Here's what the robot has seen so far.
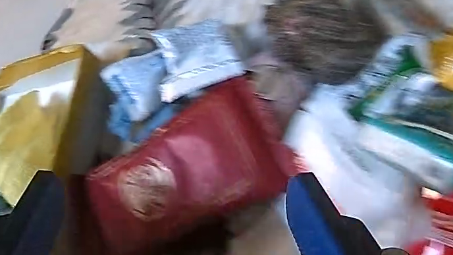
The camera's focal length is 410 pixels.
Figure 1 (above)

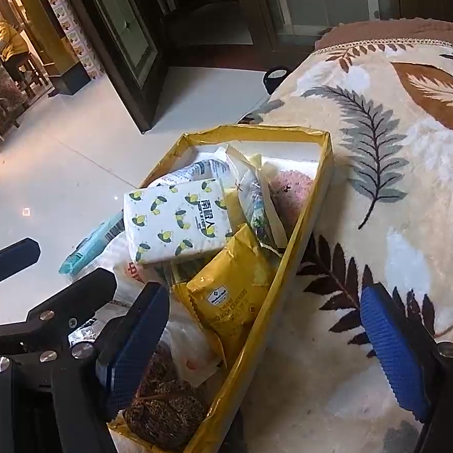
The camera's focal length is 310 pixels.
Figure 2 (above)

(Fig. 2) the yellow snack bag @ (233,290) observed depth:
0.189 m
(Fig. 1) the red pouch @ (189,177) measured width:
0.064 m
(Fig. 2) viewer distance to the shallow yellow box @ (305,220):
0.237 m
